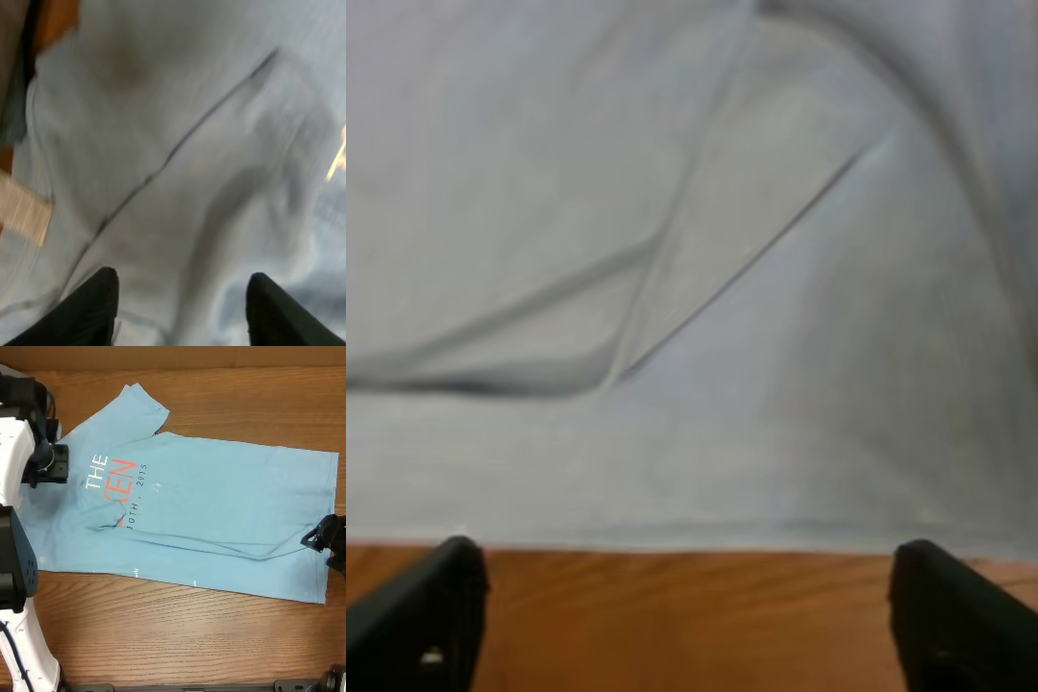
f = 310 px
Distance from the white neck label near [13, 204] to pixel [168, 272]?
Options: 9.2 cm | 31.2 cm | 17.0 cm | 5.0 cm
9.2 cm
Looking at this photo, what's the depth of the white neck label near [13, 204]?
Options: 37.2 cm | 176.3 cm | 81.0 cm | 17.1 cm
17.1 cm
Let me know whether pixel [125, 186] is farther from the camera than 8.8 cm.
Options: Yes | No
Yes
